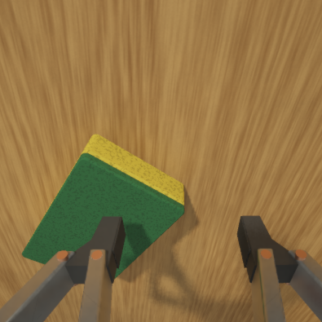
camera depth of the sponge at (108,193)	14.3 centimeters.
the spot at (99,1) observed depth	11.8 centimeters.
est. distance the spot at (233,257) to the sponge at (108,193)	13.5 centimeters.
depth diff the spot at (231,177) - the spot at (17,10)	4.4 centimeters.
